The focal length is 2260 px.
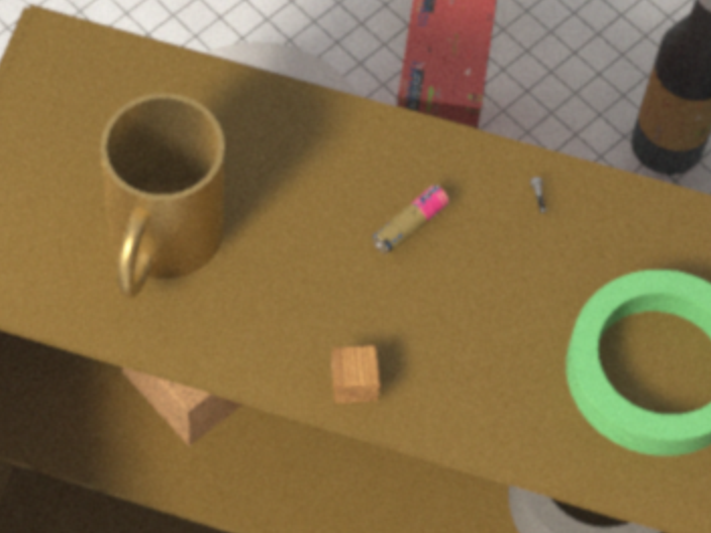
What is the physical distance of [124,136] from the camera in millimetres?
1274

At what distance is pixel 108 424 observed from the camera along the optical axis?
149.9 centimetres

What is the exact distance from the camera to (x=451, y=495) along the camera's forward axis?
1.49m

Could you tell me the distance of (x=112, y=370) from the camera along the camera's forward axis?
1518mm

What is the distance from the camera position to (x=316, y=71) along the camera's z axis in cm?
187.7

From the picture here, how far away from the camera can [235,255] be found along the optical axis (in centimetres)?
132.1

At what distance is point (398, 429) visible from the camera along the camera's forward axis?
50.25 inches
